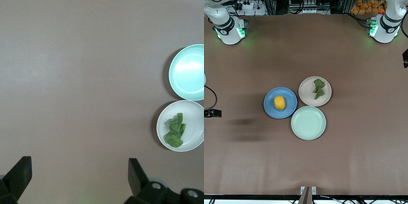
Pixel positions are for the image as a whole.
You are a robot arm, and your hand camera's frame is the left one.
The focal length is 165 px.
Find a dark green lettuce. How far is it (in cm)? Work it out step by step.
Position in the image: (175, 132)
Edge pixels: (172, 146), (178, 113)
Span in the image = √((178 − 172)² + (146 − 113)²) = 34 px
Actual span ≈ 12.6 cm
Depth = focal length × actual span ÷ span in the image = 165 × 12.6 ÷ 34 = 61.1 cm
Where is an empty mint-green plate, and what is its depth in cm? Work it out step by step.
Position in the image: (197, 71)
Edge pixels: (196, 44), (196, 100)
Span in the image = 100 − 44 = 56 px
Actual span ≈ 19.8 cm
Depth = focal length × actual span ÷ span in the image = 165 × 19.8 ÷ 56 = 58.3 cm
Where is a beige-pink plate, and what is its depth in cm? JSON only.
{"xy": [199, 115], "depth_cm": 61.1}
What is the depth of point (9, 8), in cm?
57.7
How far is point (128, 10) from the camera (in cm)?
57.7
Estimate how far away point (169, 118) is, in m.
0.622
